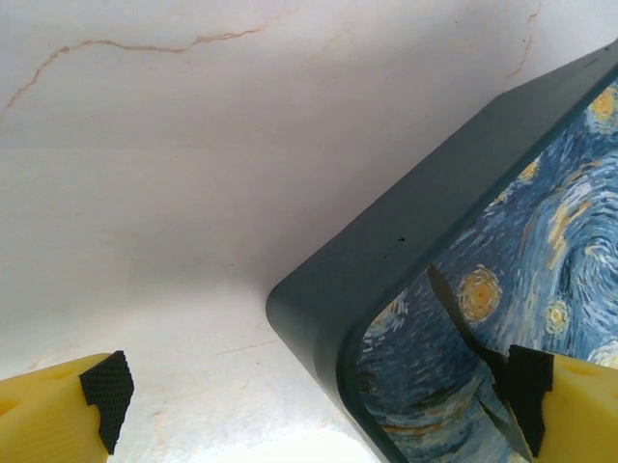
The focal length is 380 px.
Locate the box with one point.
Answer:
[406, 251]

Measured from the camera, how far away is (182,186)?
13.8 cm

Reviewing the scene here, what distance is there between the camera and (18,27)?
122 mm

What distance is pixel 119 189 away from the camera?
0.430 ft

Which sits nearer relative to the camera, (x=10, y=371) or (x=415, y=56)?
(x=10, y=371)

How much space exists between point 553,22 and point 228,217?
0.208 meters

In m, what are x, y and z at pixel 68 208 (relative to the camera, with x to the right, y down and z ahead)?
(-0.081, -0.007, 0.126)

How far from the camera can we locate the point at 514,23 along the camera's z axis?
0.197m

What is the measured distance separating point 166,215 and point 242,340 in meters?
0.054

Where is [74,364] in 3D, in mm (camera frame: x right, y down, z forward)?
(-53, 30, 85)

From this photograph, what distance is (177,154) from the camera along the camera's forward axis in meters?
0.138

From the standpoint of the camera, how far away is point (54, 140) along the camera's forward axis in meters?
0.125

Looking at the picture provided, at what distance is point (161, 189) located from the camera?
136 millimetres

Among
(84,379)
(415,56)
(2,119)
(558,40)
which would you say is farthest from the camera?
(558,40)

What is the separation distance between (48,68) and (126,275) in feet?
0.241

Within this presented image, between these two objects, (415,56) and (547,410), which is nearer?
(547,410)

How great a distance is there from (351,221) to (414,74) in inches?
2.99

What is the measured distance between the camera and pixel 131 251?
5.19 inches
